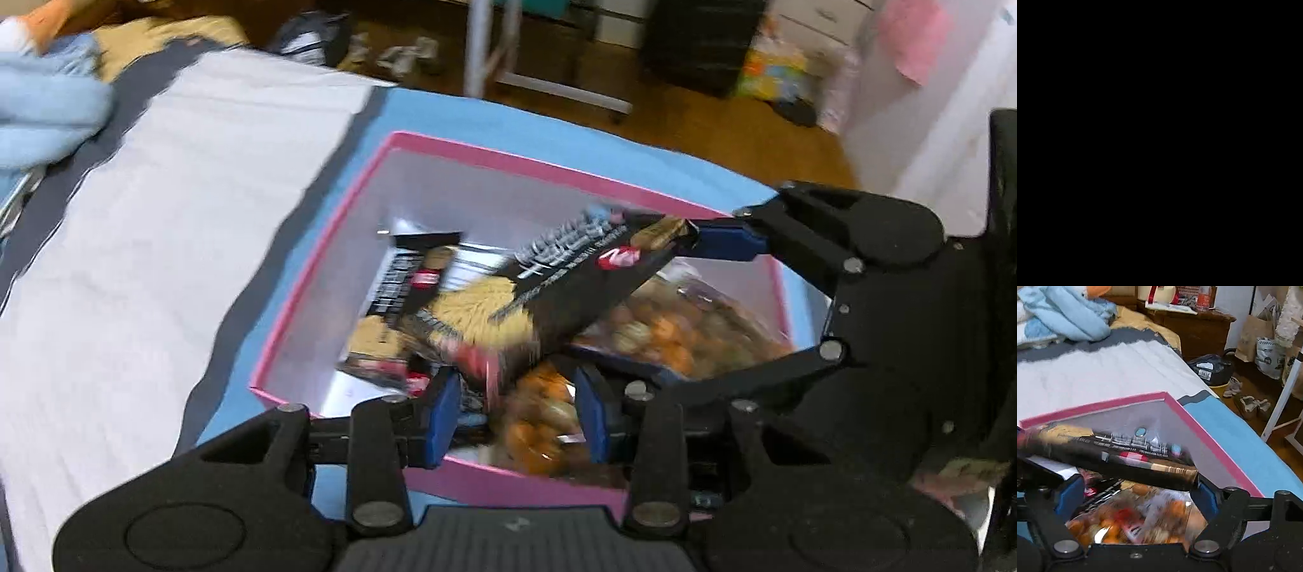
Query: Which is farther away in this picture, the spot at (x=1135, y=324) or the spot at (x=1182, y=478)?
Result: I think the spot at (x=1135, y=324).
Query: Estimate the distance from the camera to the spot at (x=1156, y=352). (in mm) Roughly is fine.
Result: Its depth is about 733 mm.
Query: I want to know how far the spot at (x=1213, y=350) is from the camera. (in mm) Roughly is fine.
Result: About 1149 mm from the camera.
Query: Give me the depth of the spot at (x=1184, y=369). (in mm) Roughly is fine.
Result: Roughly 679 mm.
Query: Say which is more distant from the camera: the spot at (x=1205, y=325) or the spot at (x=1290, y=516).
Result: The more distant is the spot at (x=1205, y=325).
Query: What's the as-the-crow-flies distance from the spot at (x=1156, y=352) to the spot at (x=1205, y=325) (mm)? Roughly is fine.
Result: It's about 456 mm.
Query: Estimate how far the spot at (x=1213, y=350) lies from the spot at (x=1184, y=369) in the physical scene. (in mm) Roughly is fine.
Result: About 562 mm.
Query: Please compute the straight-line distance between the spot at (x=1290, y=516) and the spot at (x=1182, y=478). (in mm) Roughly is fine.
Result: About 63 mm apart.
